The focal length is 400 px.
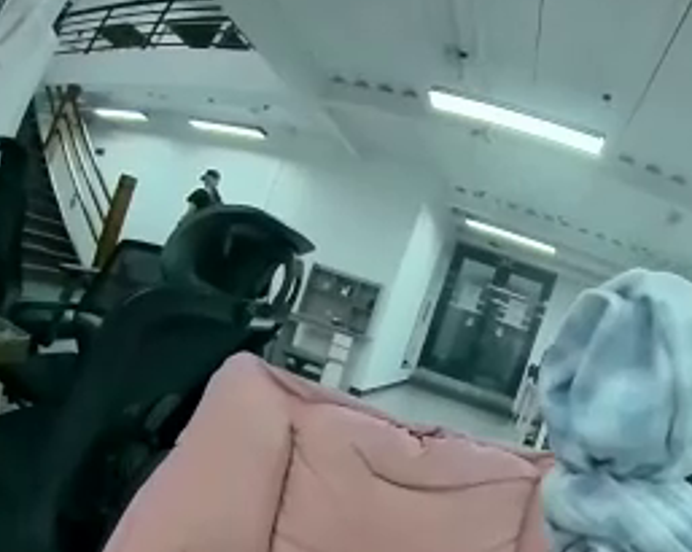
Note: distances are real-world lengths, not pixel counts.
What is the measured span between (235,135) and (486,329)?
4.076m

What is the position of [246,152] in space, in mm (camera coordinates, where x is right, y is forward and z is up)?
(-1297, 5630, 1578)

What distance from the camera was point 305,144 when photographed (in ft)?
18.051

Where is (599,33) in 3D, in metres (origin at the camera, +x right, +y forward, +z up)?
(1.302, 2.020, 1.518)

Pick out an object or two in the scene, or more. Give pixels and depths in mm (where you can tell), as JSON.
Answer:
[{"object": "cloth", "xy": [636, 410]}, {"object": "seat", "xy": [327, 521], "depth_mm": 505}]

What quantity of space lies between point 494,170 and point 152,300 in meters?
4.263

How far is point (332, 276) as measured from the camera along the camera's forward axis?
4.990 m

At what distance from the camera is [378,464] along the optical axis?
1.770ft

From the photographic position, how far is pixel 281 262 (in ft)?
2.611

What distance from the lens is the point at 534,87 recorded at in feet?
9.230

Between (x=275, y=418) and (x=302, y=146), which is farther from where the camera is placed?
(x=302, y=146)

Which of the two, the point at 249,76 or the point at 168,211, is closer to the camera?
the point at 249,76

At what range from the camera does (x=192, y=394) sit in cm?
92.0

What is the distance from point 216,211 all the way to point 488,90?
310.9cm

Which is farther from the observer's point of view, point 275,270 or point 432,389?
point 432,389

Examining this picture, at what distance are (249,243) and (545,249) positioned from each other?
4577 millimetres

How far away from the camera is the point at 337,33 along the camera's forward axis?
10.959 feet

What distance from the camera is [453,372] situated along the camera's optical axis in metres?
4.740
